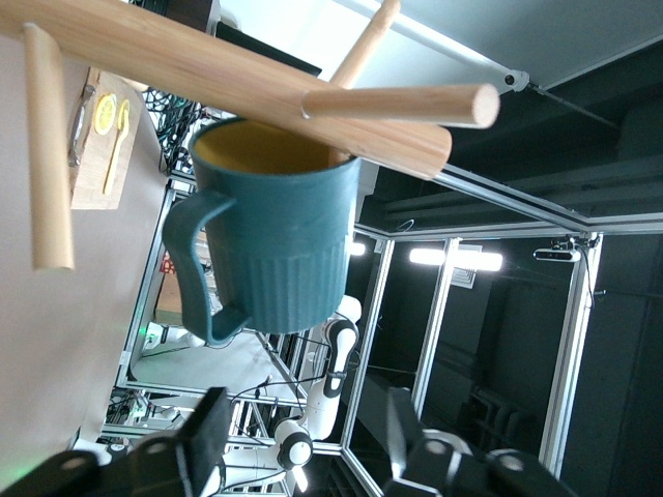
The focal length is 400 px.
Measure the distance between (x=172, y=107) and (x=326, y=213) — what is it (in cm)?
132.6

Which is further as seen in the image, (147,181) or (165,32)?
(147,181)

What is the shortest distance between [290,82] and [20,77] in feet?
1.30

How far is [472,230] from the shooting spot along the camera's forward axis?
5.140 feet

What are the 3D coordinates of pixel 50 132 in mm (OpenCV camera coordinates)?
(-91, -39, 127)

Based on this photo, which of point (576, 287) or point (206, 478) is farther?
point (576, 287)

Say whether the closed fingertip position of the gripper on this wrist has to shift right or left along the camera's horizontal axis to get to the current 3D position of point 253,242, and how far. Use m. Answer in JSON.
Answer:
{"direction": "left", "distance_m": 0.026}

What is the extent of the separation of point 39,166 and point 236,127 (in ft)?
0.27

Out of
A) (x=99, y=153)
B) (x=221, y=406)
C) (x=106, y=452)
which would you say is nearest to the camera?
(x=221, y=406)

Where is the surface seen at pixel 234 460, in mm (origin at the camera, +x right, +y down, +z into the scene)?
(-320, 663, 1276)

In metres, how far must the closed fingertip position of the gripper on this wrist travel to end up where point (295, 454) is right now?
1.27

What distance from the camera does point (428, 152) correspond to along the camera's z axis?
17.1 cm

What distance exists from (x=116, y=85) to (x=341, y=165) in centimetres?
65.7

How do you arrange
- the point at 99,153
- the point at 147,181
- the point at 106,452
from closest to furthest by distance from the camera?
the point at 99,153
the point at 106,452
the point at 147,181

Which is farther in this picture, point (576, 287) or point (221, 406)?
point (576, 287)

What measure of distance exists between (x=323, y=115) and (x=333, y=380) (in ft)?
4.28

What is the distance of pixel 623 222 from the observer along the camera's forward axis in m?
1.09

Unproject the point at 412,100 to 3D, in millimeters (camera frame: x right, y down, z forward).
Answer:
(24, -47, 123)

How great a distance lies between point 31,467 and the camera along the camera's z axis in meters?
0.79

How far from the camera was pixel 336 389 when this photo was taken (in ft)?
4.50

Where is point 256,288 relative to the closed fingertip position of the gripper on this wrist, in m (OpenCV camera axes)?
(-0.028, -0.045, 0.033)

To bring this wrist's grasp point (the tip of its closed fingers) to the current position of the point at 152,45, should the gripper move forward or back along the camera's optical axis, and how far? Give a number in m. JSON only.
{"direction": "back", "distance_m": 0.021}

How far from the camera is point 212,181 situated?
168mm

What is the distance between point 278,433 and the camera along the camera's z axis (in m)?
1.37

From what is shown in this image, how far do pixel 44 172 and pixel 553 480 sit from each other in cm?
16.4

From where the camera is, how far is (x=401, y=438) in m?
0.13

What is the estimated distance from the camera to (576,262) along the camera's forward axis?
1190 mm
